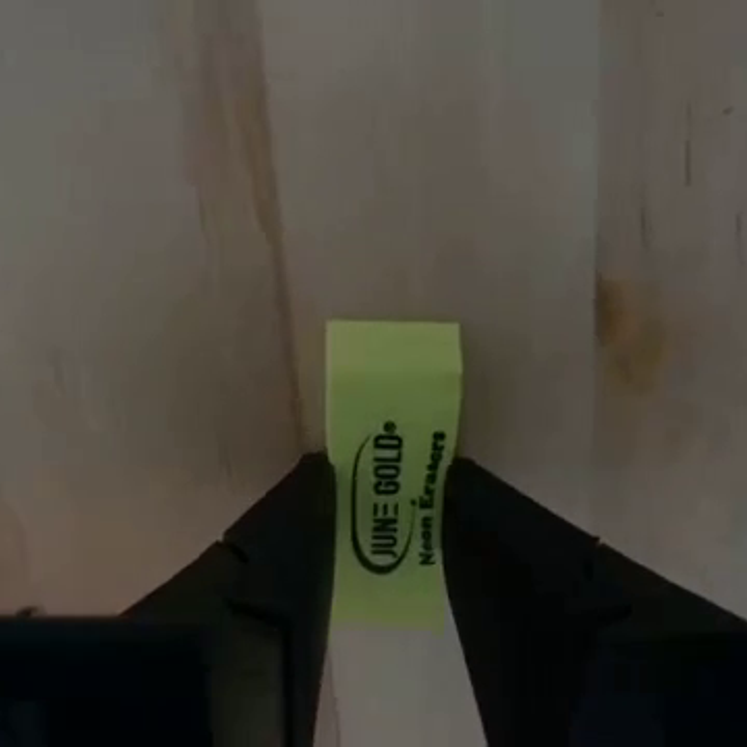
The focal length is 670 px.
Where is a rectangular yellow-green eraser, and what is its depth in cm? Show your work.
Location: (395, 360)
Opposite edges: (394, 322), (394, 625)
Span in the image = 625 - 322 = 303 px
Real span ≈ 4.8 cm
Distance from the camera = focal length · real span / span in the image = 670 · 4.8 / 303 = 10.6 cm
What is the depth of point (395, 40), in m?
0.090
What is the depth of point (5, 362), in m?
0.102
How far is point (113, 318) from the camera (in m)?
0.100
